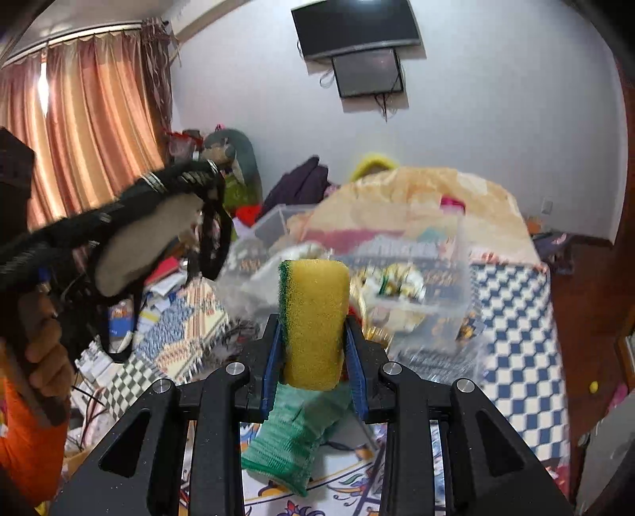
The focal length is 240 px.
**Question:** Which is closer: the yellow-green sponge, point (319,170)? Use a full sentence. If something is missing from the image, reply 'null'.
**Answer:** Out of the yellow-green sponge and point (319,170), closest to the camera is the yellow-green sponge.

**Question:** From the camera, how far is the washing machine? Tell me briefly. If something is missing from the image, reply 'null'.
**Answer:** null

